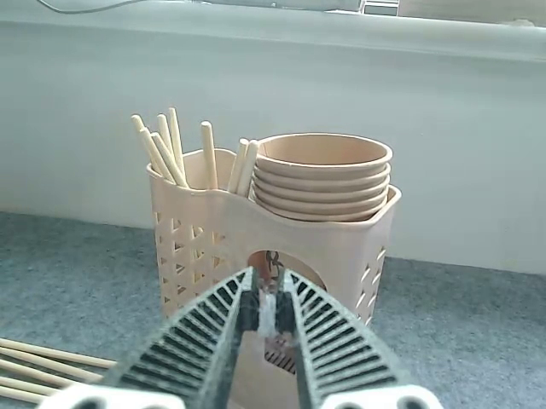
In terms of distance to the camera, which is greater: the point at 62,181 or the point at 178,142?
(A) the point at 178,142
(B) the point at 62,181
(B)
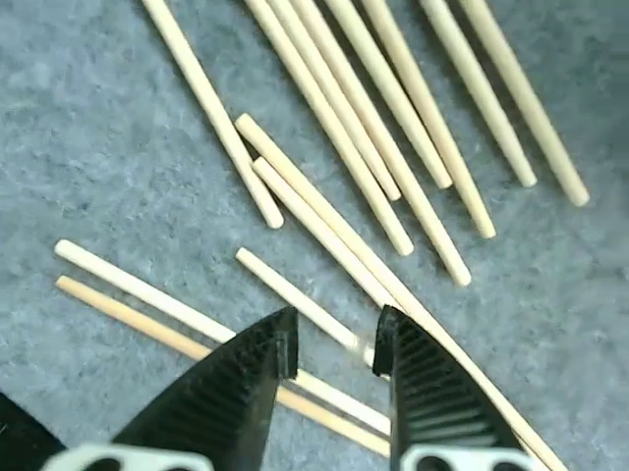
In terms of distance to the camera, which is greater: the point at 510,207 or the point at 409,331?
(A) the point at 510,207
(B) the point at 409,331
(A)
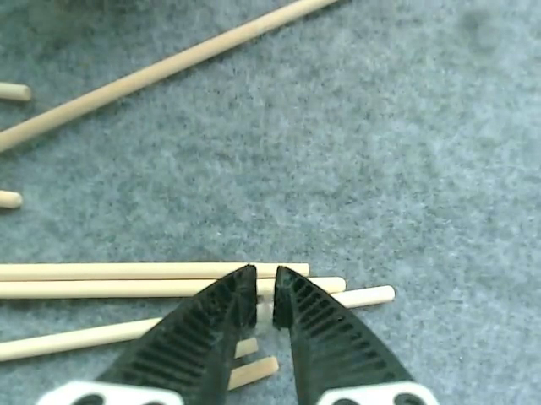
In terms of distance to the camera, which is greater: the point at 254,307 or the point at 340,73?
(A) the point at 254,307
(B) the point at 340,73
(B)
